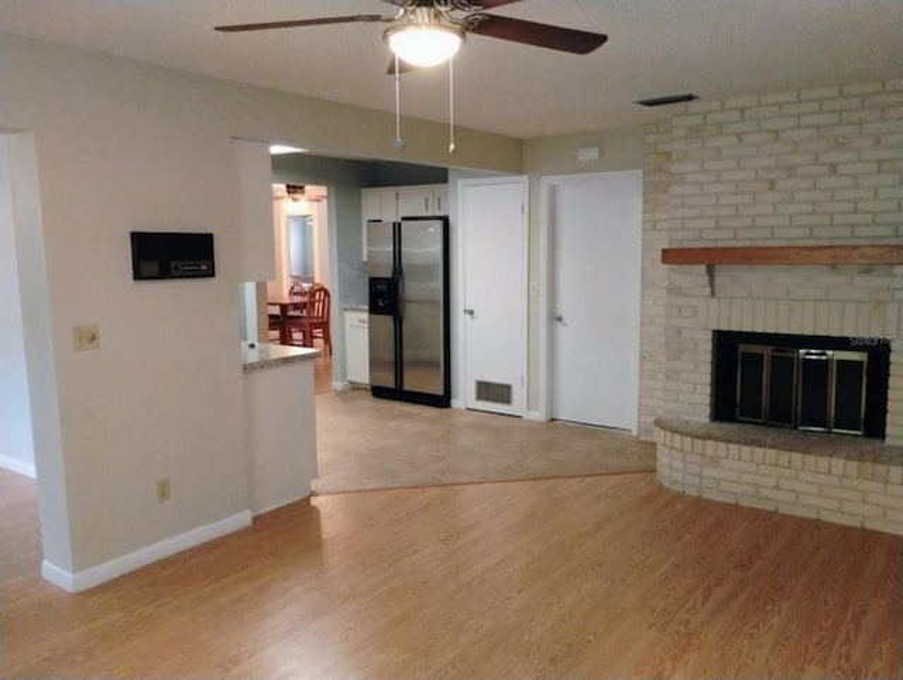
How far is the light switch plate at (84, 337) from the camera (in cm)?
306.8
